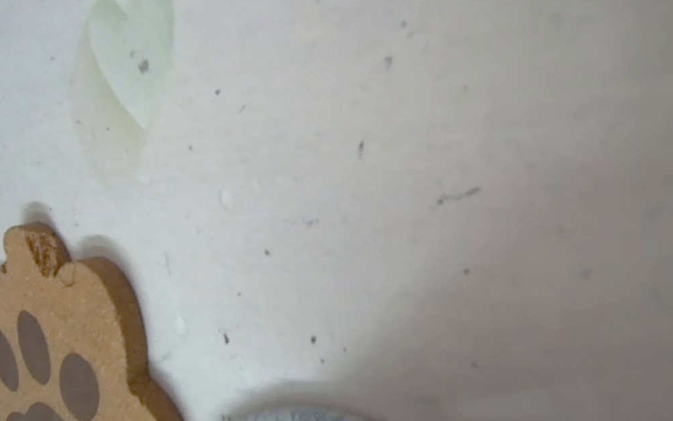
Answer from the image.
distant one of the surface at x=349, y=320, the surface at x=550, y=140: the surface at x=349, y=320
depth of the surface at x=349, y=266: 3.6 in
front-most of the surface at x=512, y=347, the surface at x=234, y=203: the surface at x=512, y=347
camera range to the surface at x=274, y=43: 3.6 in
